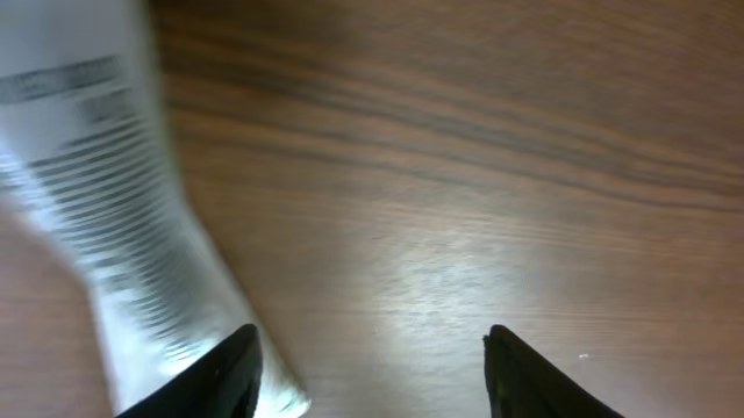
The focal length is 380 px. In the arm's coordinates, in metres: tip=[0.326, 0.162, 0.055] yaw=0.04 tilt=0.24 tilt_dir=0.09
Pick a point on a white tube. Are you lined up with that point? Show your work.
White tube: at (88, 175)
Where the gripper would land: (331, 233)
Error right in the image ≈ -0.071 m
Error up in the image ≈ 0.036 m
Image right, in the arm's axes = (cos(yaw), sin(yaw)) = (cos(0.04), sin(0.04)) = (0.999, 0.040)
Image up, in the arm's axes = (-sin(yaw), cos(yaw)) = (-0.040, 0.999)
Move = error right × image right + error up × image up = -0.071 × (0.999, 0.040) + 0.036 × (-0.040, 0.999) = (-0.072, 0.033) m
Goal = tip + move = (0.326, 0.162) + (-0.072, 0.033) = (0.254, 0.195) m
Distance to move = √((-0.072)² + 0.033²) = 0.079 m
Lined up (within 0.02 m)? 0.079 ≥ 0.02, so no
